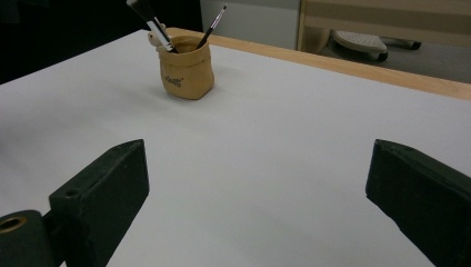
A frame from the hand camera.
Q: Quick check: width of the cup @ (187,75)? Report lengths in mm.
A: around 79 millimetres
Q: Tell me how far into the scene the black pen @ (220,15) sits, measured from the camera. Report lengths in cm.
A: around 34.9 centimetres
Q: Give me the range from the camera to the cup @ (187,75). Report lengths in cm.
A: around 34.9 centimetres
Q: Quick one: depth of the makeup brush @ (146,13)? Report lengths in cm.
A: around 30.4 centimetres
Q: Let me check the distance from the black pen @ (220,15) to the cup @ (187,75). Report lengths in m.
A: around 0.100 metres
